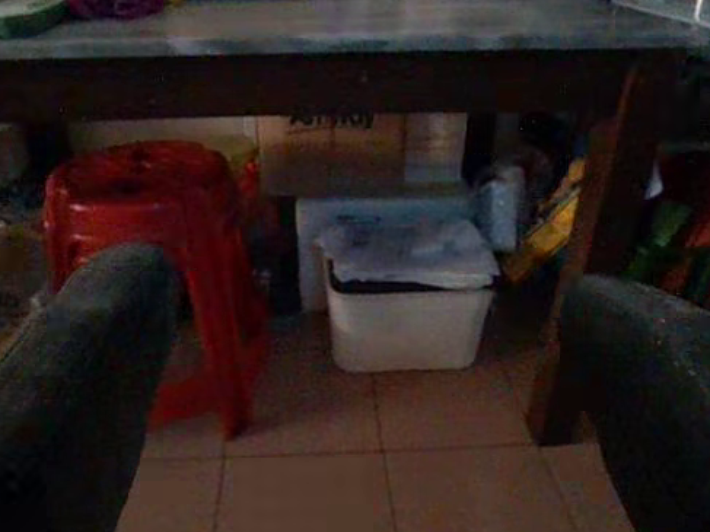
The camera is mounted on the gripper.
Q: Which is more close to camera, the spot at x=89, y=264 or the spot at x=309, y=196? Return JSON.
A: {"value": "spot at x=89, y=264"}
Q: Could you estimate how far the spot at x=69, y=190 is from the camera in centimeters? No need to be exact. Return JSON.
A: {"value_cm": 88}
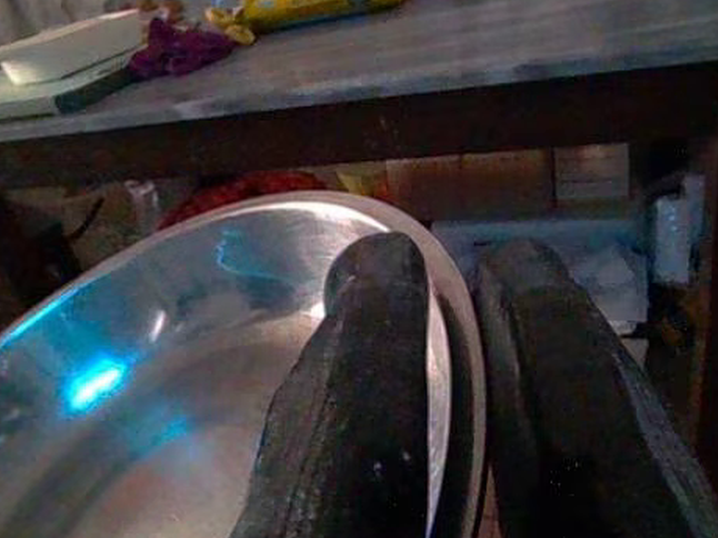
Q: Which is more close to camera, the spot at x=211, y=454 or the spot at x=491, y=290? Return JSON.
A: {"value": "spot at x=491, y=290"}
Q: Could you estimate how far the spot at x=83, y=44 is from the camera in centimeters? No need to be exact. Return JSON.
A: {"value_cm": 85}
